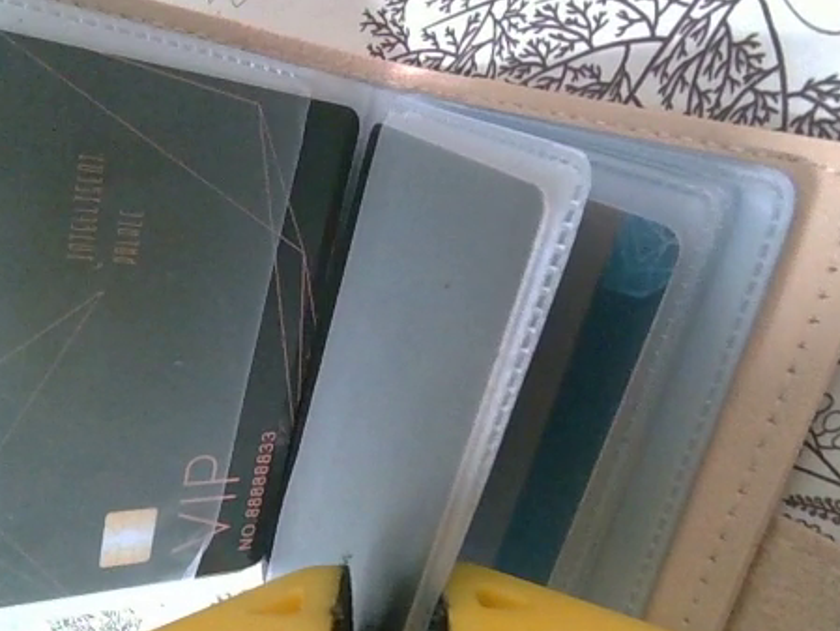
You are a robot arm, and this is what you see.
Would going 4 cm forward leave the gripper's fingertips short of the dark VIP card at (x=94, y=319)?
Nope.
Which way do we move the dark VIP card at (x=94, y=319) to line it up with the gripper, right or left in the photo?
Right.
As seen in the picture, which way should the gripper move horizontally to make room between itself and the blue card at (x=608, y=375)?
Left.
